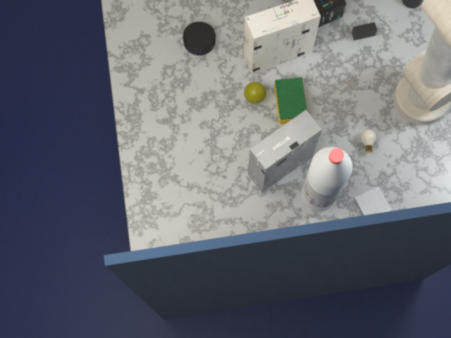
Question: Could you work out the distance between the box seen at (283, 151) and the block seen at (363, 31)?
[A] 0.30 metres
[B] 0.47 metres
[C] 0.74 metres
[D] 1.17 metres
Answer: B

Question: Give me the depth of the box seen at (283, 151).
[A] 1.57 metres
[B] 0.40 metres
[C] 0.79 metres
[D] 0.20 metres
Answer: A

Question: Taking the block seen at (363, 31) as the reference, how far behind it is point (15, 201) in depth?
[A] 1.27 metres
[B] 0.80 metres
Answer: B

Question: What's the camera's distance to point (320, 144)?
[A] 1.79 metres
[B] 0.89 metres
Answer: A

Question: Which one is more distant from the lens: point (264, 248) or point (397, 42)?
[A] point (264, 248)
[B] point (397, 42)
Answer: B

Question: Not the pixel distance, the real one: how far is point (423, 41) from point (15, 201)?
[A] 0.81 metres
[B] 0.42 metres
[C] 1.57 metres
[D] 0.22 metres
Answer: C

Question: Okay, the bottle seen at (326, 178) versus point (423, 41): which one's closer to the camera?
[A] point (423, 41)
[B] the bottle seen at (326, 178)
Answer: B

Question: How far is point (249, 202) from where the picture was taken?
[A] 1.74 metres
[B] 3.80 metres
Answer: A

